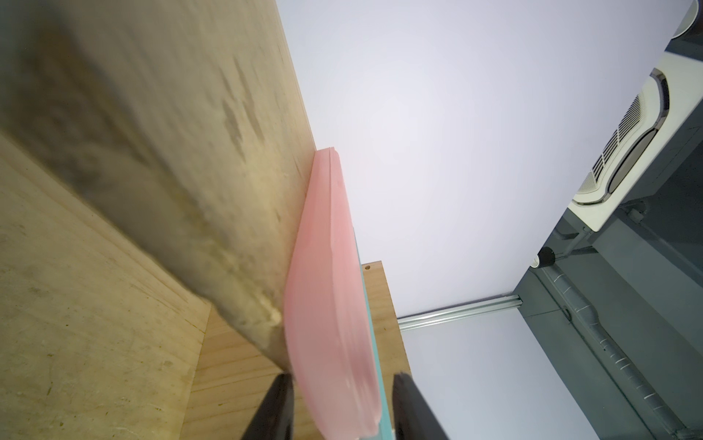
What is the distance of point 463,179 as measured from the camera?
0.457 meters

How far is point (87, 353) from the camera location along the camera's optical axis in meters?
0.203

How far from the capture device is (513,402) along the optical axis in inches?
24.96

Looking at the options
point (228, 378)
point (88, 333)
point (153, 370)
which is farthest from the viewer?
point (228, 378)

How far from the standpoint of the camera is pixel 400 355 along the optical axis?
0.289 metres

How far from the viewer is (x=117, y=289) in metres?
0.239

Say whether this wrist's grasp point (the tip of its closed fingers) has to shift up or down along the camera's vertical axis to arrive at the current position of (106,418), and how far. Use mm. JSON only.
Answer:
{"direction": "down", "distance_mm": 90}

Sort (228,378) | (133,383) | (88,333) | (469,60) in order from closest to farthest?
(88,333), (133,383), (228,378), (469,60)

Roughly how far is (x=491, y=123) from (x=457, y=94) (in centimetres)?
8.2

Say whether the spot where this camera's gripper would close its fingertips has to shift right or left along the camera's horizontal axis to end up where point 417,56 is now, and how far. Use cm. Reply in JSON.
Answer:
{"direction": "right", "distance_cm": 8.4}

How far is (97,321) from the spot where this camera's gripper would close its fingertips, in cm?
25.4

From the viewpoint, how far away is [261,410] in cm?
7.4

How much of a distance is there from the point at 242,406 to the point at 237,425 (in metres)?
0.017

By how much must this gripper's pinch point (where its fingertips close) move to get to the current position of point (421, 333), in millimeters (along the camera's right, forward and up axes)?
(220, 683, -227)

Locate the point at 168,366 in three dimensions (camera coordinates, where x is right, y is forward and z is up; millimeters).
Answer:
(-206, 276, -133)

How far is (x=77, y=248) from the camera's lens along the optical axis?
213mm

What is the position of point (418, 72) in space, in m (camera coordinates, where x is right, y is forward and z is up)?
(0.088, 0.327, 0.207)

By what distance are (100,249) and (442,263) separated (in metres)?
0.621

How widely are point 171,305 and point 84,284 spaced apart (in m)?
0.095

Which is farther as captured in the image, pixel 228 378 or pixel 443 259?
pixel 443 259

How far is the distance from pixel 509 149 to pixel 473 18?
0.210 meters

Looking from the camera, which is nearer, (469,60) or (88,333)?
(88,333)

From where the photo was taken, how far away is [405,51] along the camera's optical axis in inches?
12.15

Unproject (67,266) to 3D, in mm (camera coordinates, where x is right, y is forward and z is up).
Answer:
(-234, 202, -20)

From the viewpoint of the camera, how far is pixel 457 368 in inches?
27.70

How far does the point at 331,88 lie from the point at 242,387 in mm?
364

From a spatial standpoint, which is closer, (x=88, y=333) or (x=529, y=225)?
(x=88, y=333)
